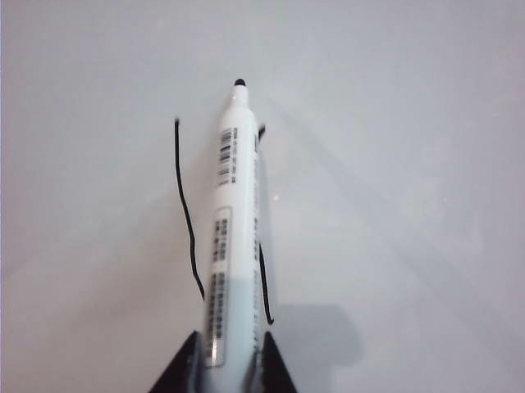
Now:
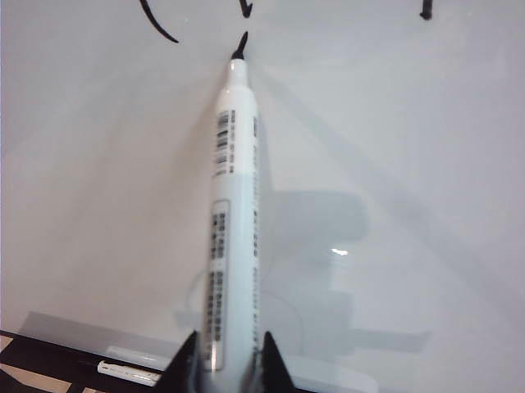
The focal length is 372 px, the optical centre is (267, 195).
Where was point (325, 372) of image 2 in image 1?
out of view
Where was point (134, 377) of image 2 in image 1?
out of view
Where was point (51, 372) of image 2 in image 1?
out of view
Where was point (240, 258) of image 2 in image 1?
moved
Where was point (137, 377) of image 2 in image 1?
out of view
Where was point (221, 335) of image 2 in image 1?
moved
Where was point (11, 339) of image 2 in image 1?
out of view
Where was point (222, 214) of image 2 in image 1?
moved
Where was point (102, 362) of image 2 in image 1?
out of view
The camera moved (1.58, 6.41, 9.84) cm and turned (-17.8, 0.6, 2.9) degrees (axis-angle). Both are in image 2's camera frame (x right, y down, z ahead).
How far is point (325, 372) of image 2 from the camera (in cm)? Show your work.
Same point in image 1: out of view, so can't triangulate
Depth ≈ 32.1 cm
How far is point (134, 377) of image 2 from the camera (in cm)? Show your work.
Same point in image 1: out of view, so can't triangulate
Depth ≈ 45.1 cm
